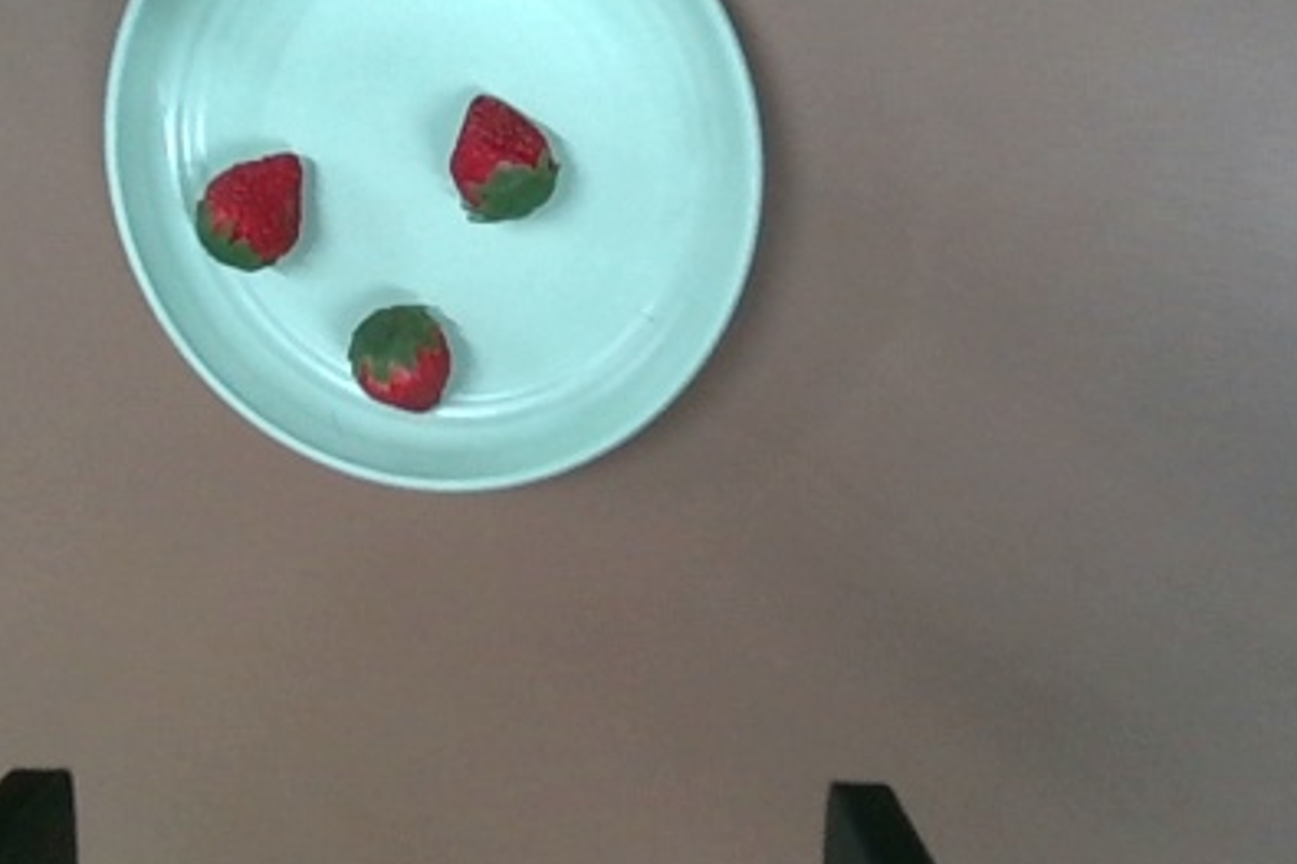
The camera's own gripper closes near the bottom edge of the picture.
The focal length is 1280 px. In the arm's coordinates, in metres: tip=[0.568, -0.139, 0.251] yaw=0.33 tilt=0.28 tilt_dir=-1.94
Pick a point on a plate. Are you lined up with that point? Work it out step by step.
Plate: pixel (435, 149)
Going straight down, the gripper lands at: (642, 344)
Offset right in the image ≈ -0.066 m
Offset up in the image ≈ 0.057 m
Image right, in the arm's axes = (cos(yaw), sin(yaw)) = (cos(0.33), sin(0.33)) = (0.946, 0.324)
Image up, in the arm's axes = (-sin(yaw), cos(yaw)) = (-0.324, 0.946)
Move = offset right × image right + offset up × image up = -0.066 × (0.946, 0.324) + 0.057 × (-0.324, 0.946) = (-0.081, 0.033) m
Target = tip + move = (0.568, -0.139) + (-0.081, 0.033) = (0.487, -0.106) m
Distance to move = √((-0.081)² + 0.033²) = 0.087 m
Lined up (within 0.02 m)? 0.087 ≥ 0.02, so no
